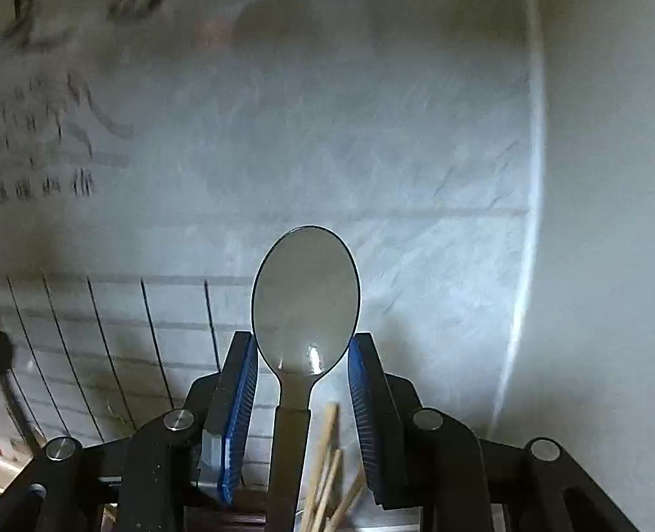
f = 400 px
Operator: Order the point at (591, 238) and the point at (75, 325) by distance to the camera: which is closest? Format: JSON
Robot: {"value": "point at (591, 238)"}
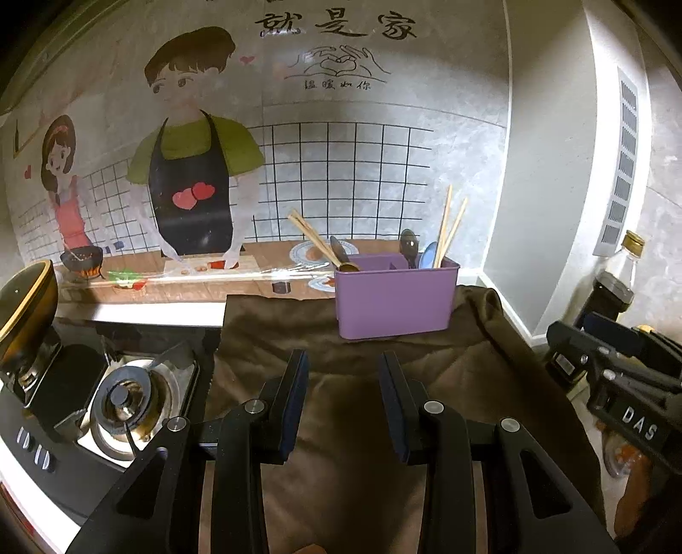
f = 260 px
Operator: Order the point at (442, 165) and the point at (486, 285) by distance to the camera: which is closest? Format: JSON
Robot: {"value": "point at (442, 165)"}
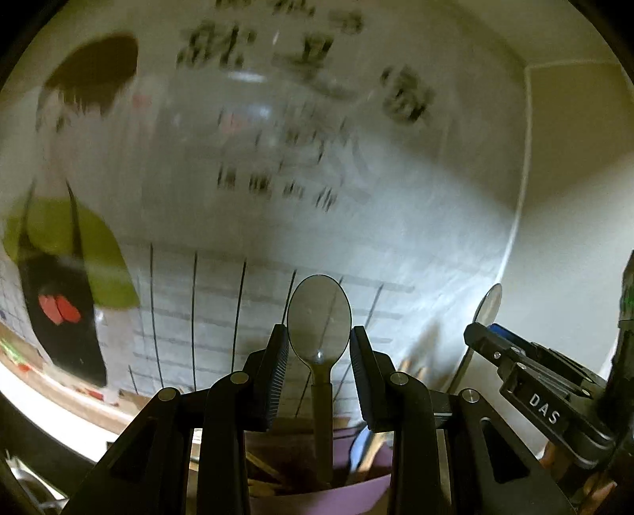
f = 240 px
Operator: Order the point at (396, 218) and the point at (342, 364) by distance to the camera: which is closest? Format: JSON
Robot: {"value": "point at (396, 218)"}
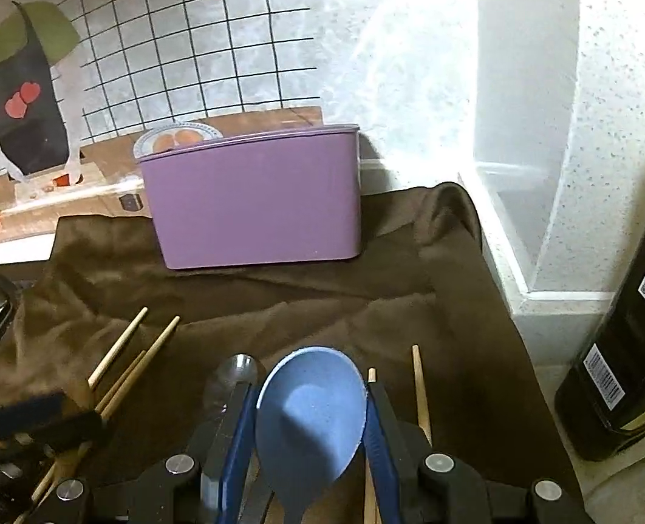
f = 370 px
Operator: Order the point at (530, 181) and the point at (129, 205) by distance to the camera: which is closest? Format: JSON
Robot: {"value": "point at (530, 181)"}
